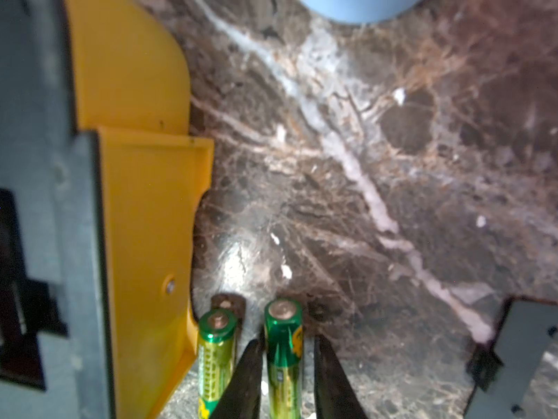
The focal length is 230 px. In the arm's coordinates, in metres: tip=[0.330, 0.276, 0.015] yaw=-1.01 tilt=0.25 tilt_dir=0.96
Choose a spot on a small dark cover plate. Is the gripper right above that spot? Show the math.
Small dark cover plate: pixel (519, 355)
Spot straight below the gripper: (287, 349)
Offset right in the picture ~ 0.086 m
Offset up in the picture ~ 0.005 m (measured in the arm's xy plane; from this camera angle, the point appears below the landing spot)
Picture right, in the arm's axes = (cos(yaw), sin(yaw)) = (cos(-1.01), sin(-1.01)) = (0.532, -0.847)
Picture up, in the arm's axes = (-sin(yaw), cos(yaw)) = (0.847, 0.532)
Move = offset right * picture right + offset up * picture up = 0.086 * (0.532, -0.847) + 0.005 * (0.847, 0.532) = (0.050, -0.070) m
Target = tip + move = (0.330, 0.276) + (0.050, -0.070) = (0.380, 0.206) m
Distance to move = sqrt(0.050**2 + (-0.070)**2) = 0.086 m
Lined up (within 0.02 m)? 0.086 >= 0.02, so no
